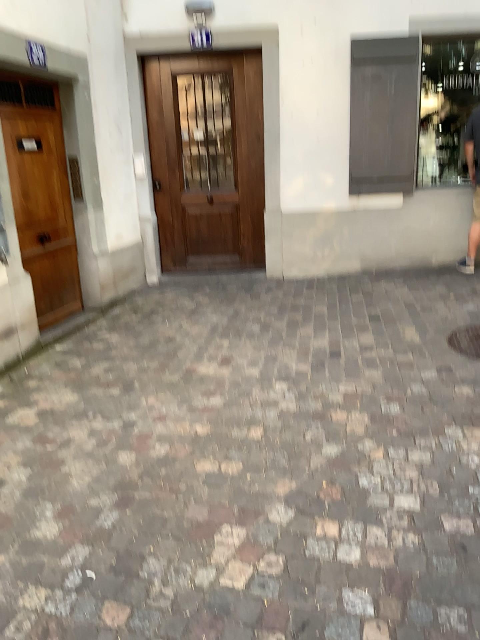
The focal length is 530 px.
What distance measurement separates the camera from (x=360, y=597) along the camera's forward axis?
1.69m

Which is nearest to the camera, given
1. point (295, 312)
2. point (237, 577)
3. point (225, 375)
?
point (237, 577)

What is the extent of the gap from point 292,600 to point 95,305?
3.61 meters

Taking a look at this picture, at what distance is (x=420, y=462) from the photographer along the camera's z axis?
2.32m

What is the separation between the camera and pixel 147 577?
1.82 metres

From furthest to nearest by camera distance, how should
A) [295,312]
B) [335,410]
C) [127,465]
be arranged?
1. [295,312]
2. [335,410]
3. [127,465]

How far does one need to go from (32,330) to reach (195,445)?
1905 mm

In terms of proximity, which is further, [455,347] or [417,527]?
[455,347]

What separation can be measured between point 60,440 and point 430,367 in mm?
2095

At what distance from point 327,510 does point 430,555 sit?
0.40 meters

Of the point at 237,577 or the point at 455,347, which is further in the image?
the point at 455,347

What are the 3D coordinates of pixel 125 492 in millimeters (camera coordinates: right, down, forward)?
(-490, 737, 2260)

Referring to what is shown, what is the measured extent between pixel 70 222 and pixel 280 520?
11.2ft

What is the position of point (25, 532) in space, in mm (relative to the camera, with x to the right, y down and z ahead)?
(-834, 828, 2066)

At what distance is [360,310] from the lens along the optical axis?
13.8 feet

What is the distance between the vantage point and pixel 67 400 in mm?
3127

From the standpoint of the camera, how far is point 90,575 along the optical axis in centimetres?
184

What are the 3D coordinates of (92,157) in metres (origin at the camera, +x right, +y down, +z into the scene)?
(-1.27, -1.38, 4.58)

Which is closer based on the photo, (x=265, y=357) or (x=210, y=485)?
(x=210, y=485)

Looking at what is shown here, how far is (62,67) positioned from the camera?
164 inches

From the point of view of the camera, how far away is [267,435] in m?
2.61

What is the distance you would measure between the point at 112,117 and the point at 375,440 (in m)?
3.92

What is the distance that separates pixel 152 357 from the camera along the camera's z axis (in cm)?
365
